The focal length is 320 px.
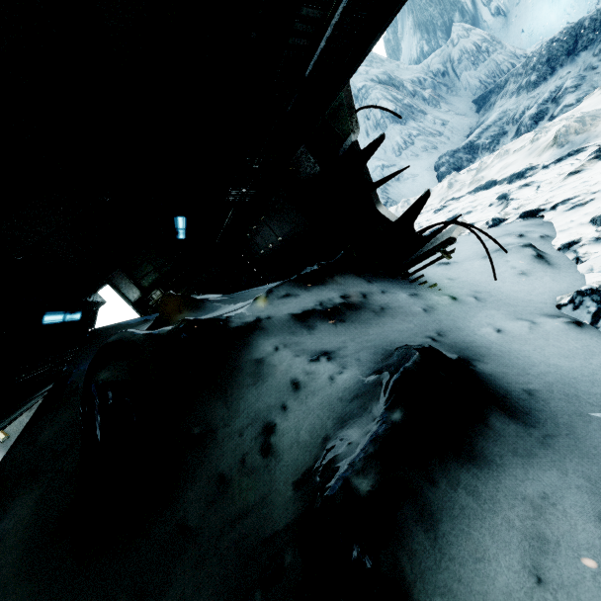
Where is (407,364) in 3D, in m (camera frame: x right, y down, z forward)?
(0.45, 0.27, 1.33)

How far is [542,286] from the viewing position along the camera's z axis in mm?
3043

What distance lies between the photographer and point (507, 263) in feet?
11.3

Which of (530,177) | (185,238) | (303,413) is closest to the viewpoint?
(303,413)

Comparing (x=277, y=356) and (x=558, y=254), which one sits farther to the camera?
(x=558, y=254)

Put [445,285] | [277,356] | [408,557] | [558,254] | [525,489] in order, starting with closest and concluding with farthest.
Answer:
[408,557]
[525,489]
[277,356]
[445,285]
[558,254]

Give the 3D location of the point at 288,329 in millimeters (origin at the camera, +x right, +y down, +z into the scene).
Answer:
(-86, 203, 2169)

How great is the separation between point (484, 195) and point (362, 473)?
10405 millimetres

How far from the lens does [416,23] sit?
36.5 m

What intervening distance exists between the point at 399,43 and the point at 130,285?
54.4 metres

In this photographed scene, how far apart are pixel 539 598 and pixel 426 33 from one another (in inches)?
1923

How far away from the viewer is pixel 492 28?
31.2 metres

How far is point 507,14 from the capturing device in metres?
30.2

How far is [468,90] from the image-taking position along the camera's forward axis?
23676 mm

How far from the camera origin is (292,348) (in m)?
1.98

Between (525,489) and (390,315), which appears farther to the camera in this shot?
(390,315)

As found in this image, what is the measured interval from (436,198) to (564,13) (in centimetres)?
2588

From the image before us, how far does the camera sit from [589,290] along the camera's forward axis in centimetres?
251

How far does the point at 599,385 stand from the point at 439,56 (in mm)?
33307

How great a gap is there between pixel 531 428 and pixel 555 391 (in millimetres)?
530

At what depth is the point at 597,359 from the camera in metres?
2.07

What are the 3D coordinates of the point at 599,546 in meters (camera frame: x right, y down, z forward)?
(0.88, 0.73, 0.93)

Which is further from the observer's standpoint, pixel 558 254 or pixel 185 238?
pixel 185 238
